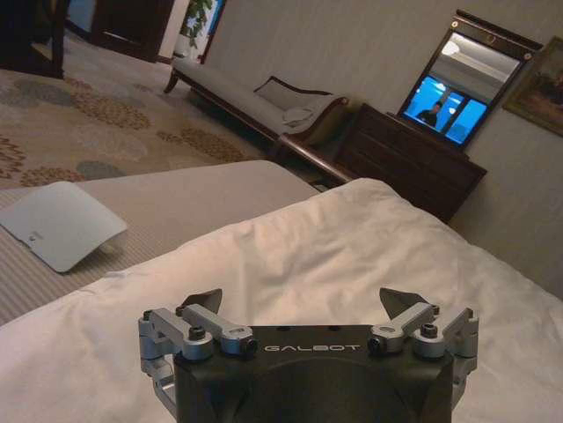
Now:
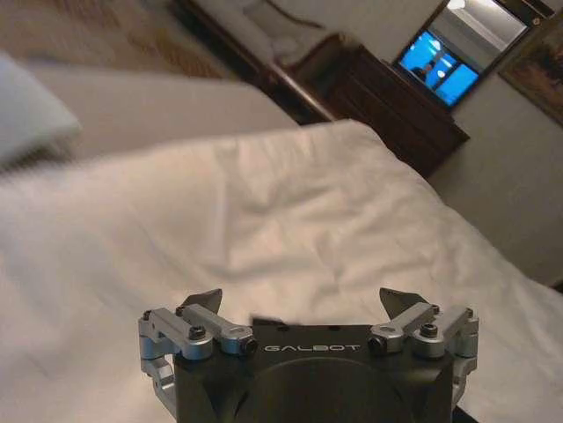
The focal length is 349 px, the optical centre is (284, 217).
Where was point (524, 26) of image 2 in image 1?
[518, 62]
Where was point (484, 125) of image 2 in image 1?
[500, 156]
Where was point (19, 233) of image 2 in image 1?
[99, 326]
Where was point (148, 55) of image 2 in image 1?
[175, 145]
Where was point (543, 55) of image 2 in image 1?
[542, 84]
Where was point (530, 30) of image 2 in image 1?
[523, 64]
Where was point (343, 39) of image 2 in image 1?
[346, 101]
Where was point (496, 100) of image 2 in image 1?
[507, 131]
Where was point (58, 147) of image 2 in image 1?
[110, 247]
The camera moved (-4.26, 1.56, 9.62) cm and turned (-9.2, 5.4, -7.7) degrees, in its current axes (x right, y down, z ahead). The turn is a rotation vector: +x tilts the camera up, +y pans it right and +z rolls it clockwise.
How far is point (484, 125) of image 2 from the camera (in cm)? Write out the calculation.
In image 1: (500, 156)
Lens distortion: small
Without the rotation = (500, 156) rotated by (9.2, -5.4, 7.7) degrees = (473, 129)
Disparity in x = 473 - 484 = -11 px
Pixels from centre = 473 - 284 = 189 px
Depth = (focal length * move right - pixels from centre * move ahead) / disparity = (349 * (-4.26) - 189 * 9.62) / (-11) = (-1486.74 - 1818.18) / (-11) = -3304.92 / (-11) = 300.4 cm
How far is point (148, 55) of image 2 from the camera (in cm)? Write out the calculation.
In image 1: (175, 145)
Lens distortion: small
Without the rotation = (175, 145) rotated by (9.2, -5.4, 7.7) degrees = (147, 63)
Disparity in y = 63 - 55 = 8 px, too small to triangulate
Depth ≈ 221.7 cm
